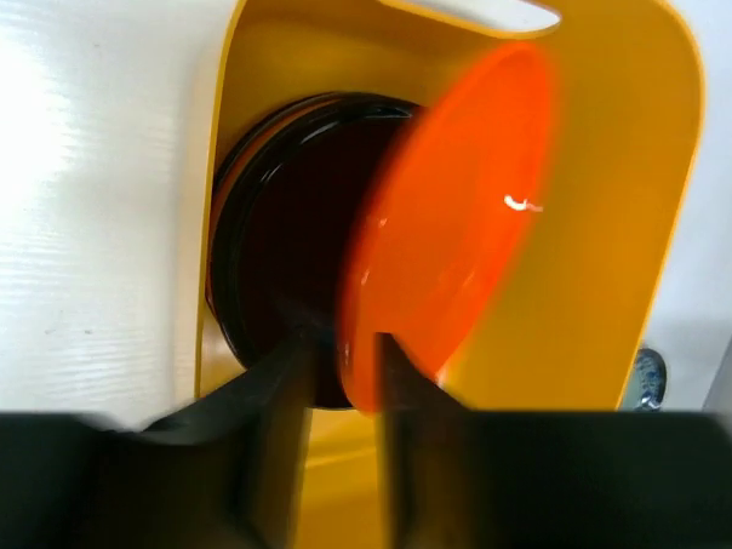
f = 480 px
Distance of the point at (202, 35) from the lens?
A. 20.5 centimeters
B. 9.6 centimeters
C. 93.0 centimeters
D. 43.7 centimeters

A

How far away from the viewer does the point at (618, 221) sit?
A. 209.2 centimeters
B. 100.9 centimeters
C. 23.5 centimeters
D. 48.6 centimeters

C

What is the distance between the camera and the point at (592, 544)?
A. 2.8 centimeters
B. 0.7 centimeters
C. 0.3 centimeters
D. 1.4 centimeters

A

What's the range from the camera to the point at (571, 61)?
A. 39.6 centimeters
B. 21.8 centimeters
C. 12.0 centimeters

B

Give the depth of the point at (423, 416) relative to the camera.
A. 15.7 centimeters
B. 7.9 centimeters
C. 31.2 centimeters
D. 61.9 centimeters

B

Would the point at (646, 257) be more than 30 centimeters from the camera in this shot?
A. No
B. Yes

A

